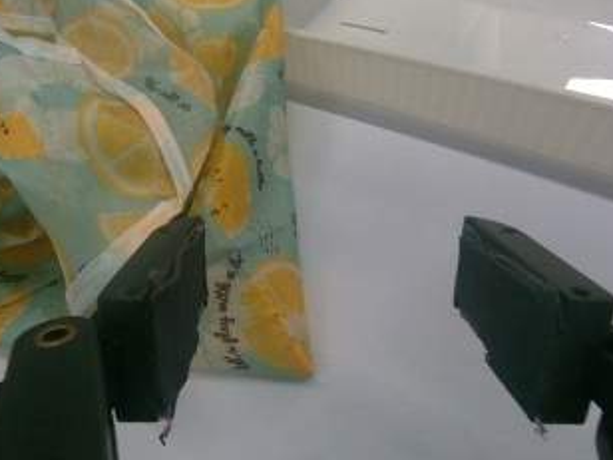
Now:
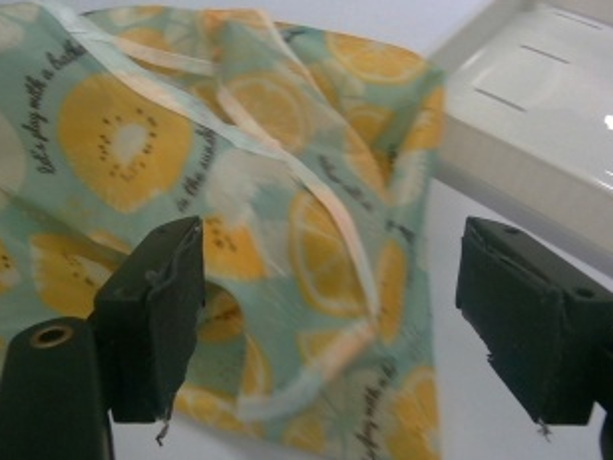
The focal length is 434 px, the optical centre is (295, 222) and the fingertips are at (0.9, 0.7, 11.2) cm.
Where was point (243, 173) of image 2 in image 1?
[24, 70]
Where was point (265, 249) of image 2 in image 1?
[48, 134]
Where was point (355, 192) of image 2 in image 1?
[173, 96]
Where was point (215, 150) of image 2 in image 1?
out of view
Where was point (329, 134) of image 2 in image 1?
[156, 56]
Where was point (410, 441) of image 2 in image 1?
[269, 328]
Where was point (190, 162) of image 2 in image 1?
out of view
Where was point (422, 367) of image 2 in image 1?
[279, 258]
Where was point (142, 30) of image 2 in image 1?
out of view
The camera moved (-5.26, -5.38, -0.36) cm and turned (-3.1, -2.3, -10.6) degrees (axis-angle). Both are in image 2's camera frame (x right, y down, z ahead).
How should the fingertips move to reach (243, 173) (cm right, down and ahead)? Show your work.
In image 1: (24, 70)
Lens distortion: small
Without the rotation = (24, 70) rotated by (3.1, 2.3, 10.6) degrees = (76, 1)
Parallax in y = 1 - 173 = -172 px
Pixels from centre = 1 - 222 = -221 px
Depth = (focal length * move down - pixels from centre * move ahead) / parallax = (434 * (-5.38) - (-221) * (-0.36)) / (-172) = (-2334.92 - 79.56) / (-172) = -2414.48 / (-172) = 14.0 cm
Right of the camera = (x - centre x) * depth / focal length = (243 - 295) * 14.0 / 434 = -1.7 cm
Down from the camera = (y - centre y) * depth / focal length = (173 - 222) * 14.0 / 434 = -1.6 cm
From the fingertips = (right, down, depth) - fingertips = (-1.7, -1.6, 14.0) - (0.9, 0.7, 11.2) = (-2.6, -2.3, 2.8) cm
Would closing now pinch that exact spot? no
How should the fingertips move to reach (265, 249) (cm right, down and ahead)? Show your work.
In image 1: (48, 134)
Lens distortion: small
Without the rotation = (48, 134) rotated by (3.1, 2.3, 10.6) degrees = (89, 69)
Parallax in y = 69 - 249 = -180 px
Pixels from centre = 69 - 222 = -153 px
Depth = (focal length * move down - pixels from centre * move ahead) / parallax = (434 * (-5.38) - (-153) * (-0.36)) / (-180) = (-2334.92 - 55.08) / (-180) = -2390 / (-180) = 13.3 cm
Right of the camera = (x - centre x) * depth / focal length = (265 - 295) * 13.3 / 434 = -0.9 cm
Down from the camera = (y - centre y) * depth / focal length = (249 - 222) * 13.3 / 434 = 0.8 cm
From the fingertips = (right, down, depth) - fingertips = (-0.9, 0.8, 13.3) - (0.9, 0.7, 11.2) = (-1.8, 0.1, 2.1) cm
Would closing now pinch that exact spot? no
